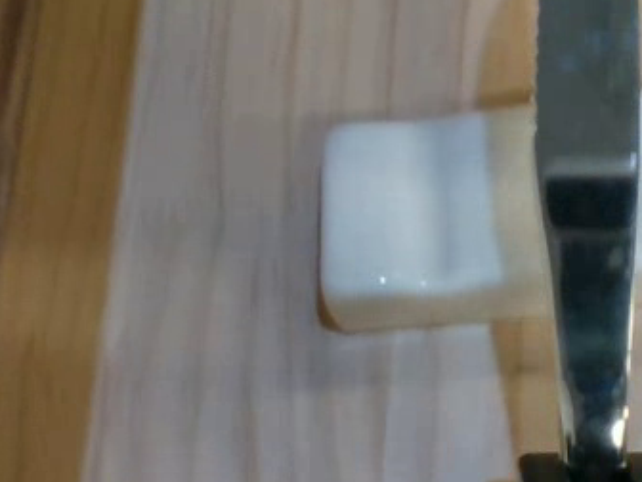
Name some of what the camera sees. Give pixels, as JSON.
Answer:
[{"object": "knife", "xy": [591, 226]}]

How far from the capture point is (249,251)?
26.4 centimetres

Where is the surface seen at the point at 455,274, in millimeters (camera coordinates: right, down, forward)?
(27, 7, 231)

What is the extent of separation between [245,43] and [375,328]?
8.0 cm

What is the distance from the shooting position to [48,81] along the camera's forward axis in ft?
0.947

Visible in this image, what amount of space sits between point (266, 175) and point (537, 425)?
0.279 feet

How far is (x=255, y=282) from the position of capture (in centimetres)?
26.1

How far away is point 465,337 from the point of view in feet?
0.807

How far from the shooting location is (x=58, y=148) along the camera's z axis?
0.282 metres

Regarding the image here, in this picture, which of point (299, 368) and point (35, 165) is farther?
point (35, 165)

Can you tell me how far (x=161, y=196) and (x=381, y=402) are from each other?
0.238ft

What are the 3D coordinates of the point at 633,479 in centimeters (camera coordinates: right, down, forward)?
(4.4, 3.4, 16.1)

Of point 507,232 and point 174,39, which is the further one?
point 174,39

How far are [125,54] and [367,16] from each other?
0.196 feet

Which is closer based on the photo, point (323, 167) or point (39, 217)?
point (323, 167)

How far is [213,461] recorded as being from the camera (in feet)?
0.818

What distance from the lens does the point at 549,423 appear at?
0.776 ft

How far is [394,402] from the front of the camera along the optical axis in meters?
0.245
